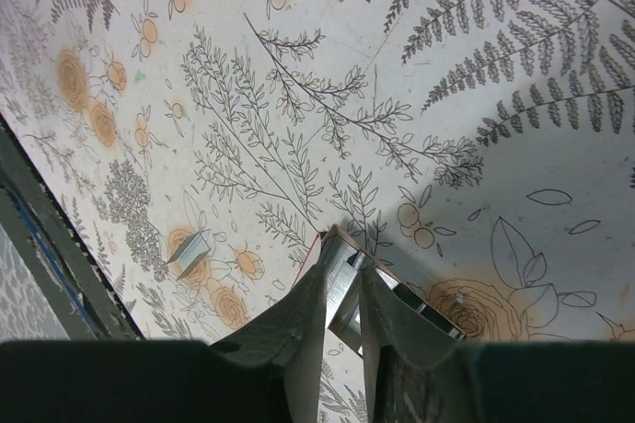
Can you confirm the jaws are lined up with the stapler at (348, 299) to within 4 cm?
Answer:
Yes.
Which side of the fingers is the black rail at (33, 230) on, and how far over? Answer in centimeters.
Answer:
left by 29
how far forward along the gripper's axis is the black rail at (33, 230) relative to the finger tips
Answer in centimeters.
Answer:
15
